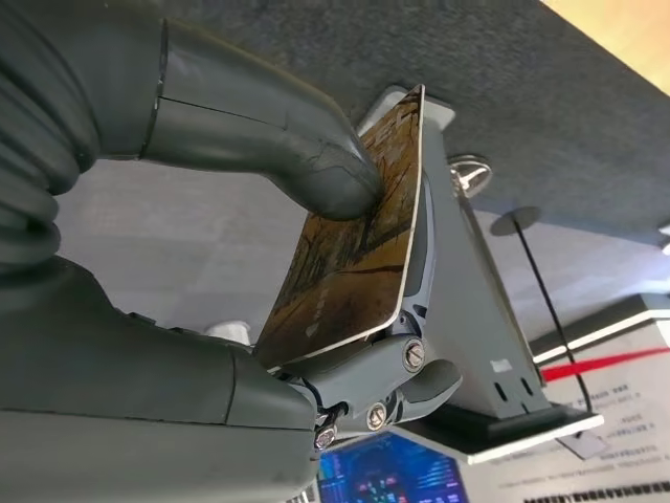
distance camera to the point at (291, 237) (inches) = 83.5
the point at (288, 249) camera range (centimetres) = 222.9
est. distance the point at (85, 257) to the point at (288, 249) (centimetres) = 85.9
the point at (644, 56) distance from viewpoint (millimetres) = 401
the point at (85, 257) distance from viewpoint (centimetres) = 192.3
